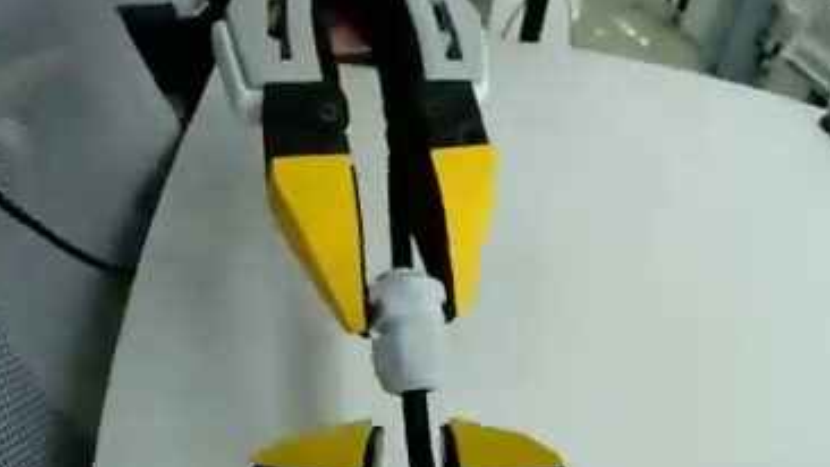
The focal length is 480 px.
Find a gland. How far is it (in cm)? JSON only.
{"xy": [404, 323], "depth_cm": 11.9}
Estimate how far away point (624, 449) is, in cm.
18.8
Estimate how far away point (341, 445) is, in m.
0.088
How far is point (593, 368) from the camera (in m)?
0.224
